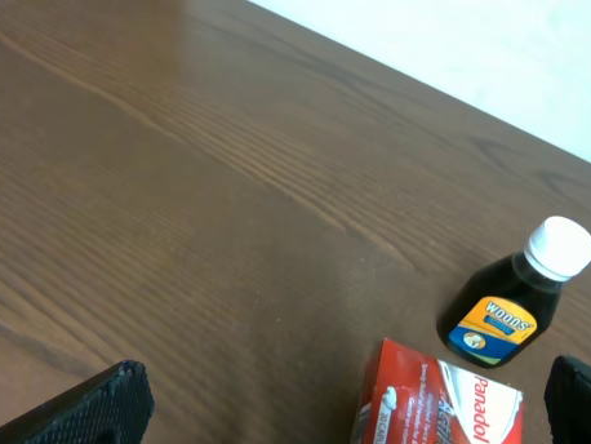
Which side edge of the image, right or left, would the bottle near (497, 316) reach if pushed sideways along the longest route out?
left
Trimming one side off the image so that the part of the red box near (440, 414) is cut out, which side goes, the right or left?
right
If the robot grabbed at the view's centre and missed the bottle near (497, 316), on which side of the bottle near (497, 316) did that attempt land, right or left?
left
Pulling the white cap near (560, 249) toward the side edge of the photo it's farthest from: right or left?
left
